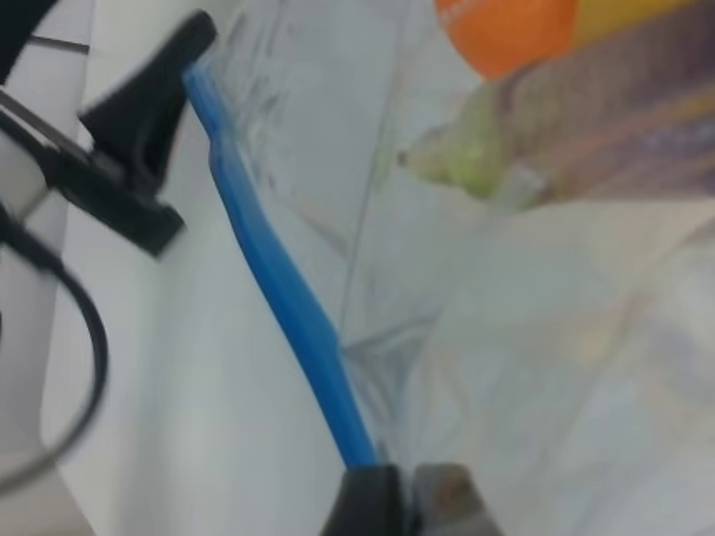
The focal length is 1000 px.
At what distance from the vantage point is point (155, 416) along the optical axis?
0.68 m

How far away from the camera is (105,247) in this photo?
782 mm

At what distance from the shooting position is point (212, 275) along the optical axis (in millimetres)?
618

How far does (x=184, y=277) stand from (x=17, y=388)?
40.4cm

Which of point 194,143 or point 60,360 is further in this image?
point 60,360

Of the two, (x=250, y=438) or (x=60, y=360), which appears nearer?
(x=250, y=438)

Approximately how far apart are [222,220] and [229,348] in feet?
0.26

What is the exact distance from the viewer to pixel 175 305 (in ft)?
2.18

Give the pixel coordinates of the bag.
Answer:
(644, 357)

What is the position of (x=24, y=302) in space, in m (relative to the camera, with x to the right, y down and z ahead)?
(-0.307, 0.032, 0.934)

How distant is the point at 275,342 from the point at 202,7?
0.23 m

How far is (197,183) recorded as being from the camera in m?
0.64

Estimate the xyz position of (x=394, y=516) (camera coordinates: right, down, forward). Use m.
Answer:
(0.004, 0.025, 0.101)

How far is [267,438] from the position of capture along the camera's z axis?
1.804ft

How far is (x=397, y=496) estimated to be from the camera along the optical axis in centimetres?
10.5

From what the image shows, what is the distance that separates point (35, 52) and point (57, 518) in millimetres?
937

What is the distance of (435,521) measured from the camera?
0.327 feet

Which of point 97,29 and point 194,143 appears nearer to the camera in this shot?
point 194,143
